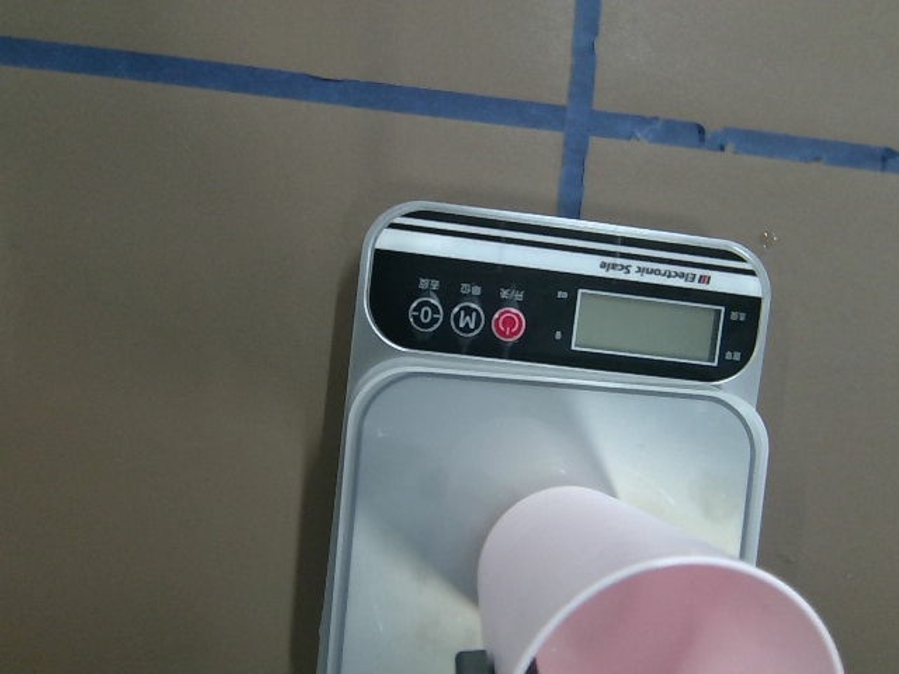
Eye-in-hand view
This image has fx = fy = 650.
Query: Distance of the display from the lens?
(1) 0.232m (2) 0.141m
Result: (1)
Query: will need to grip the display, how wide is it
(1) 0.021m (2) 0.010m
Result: (1)
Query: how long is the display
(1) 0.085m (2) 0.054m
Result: (2)
